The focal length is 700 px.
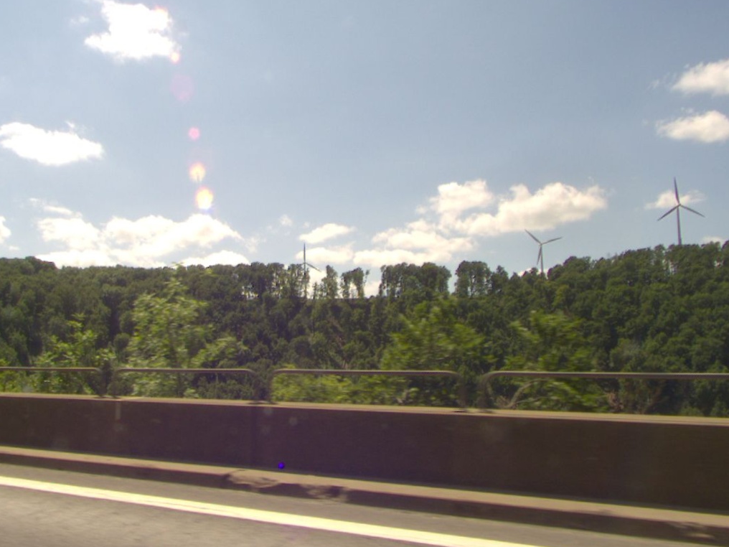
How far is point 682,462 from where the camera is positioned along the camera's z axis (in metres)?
6.49

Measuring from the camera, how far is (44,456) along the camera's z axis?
8.48m

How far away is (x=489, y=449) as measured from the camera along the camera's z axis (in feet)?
23.2

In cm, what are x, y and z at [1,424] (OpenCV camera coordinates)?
(-542, 214, 970)

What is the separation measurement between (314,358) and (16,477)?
9353 millimetres

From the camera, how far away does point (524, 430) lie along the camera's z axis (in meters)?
7.00

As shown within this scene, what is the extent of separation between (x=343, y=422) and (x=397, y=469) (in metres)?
0.76

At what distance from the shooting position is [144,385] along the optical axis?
50.6 ft

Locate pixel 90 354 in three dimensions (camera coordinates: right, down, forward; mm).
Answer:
(-8604, 2407, 21037)

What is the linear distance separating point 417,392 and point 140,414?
299 inches

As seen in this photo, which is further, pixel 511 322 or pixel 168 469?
pixel 511 322

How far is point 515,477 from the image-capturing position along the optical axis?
694 cm

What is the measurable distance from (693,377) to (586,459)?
1.13 metres

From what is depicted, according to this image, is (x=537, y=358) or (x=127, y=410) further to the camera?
(x=537, y=358)

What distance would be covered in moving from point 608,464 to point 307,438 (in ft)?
9.88

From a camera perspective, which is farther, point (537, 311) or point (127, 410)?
point (537, 311)

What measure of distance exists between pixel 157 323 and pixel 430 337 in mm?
5944

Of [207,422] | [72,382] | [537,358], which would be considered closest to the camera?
[207,422]

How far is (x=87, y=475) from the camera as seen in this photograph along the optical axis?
7891mm

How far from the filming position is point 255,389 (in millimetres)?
8281

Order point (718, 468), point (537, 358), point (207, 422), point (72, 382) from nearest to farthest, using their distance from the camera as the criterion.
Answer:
point (718, 468), point (207, 422), point (537, 358), point (72, 382)

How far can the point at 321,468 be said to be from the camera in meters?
7.68

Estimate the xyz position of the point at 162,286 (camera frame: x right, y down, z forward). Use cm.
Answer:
(-414, 22, 1403)
